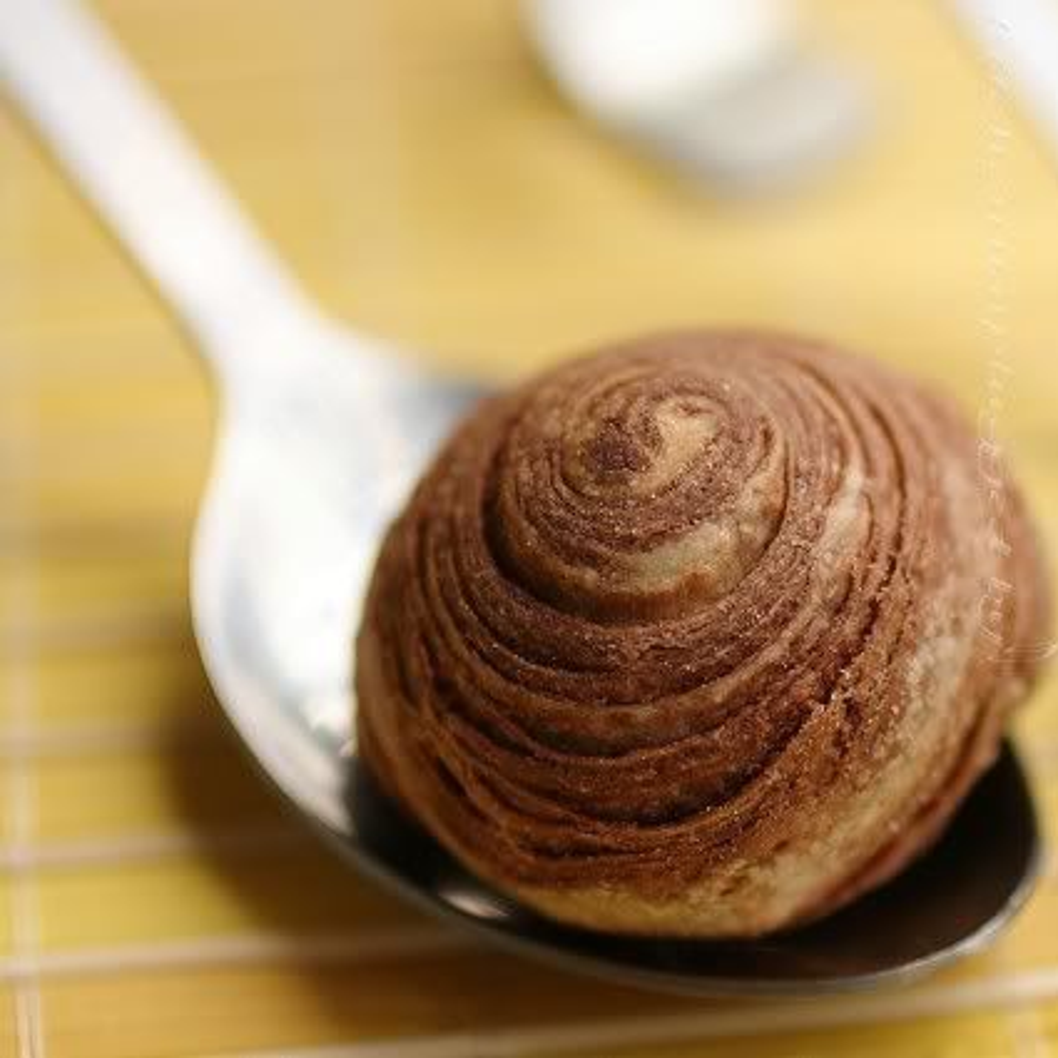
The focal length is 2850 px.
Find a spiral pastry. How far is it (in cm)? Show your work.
Position in the image: (695, 636)
Edges: (362, 735), (1029, 531)
Apparent size = √((1029 − 362)² + (735 − 531)²) = 697 px
Actual size ≈ 4.8 cm
Depth = focal length × actual size ÷ apparent size = 2850 × 4.8 ÷ 697 = 19.6 cm
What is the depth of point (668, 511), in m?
0.19
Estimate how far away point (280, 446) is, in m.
0.23
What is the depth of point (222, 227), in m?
0.24
